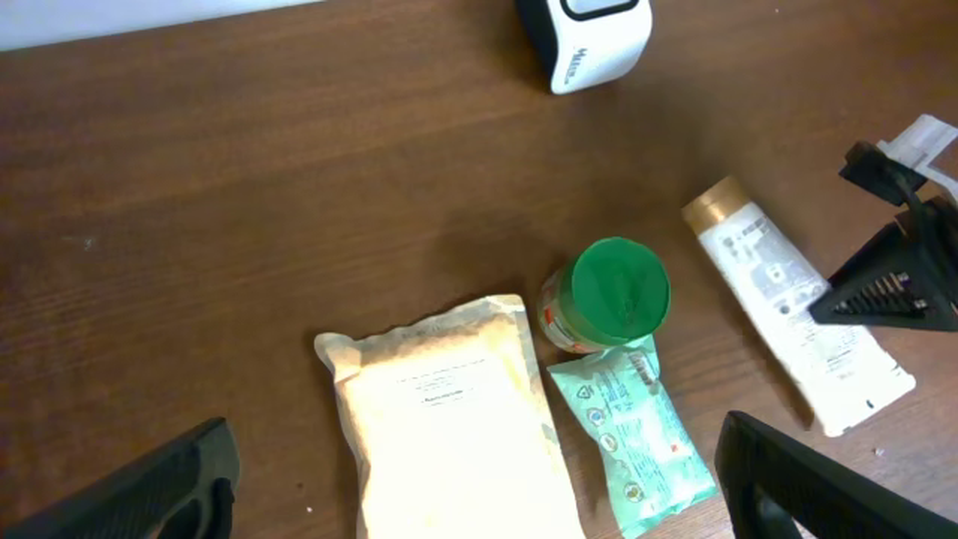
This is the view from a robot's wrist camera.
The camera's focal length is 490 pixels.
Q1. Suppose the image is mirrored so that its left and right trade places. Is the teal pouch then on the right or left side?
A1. left

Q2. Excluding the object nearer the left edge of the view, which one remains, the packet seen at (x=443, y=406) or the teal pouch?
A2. the teal pouch

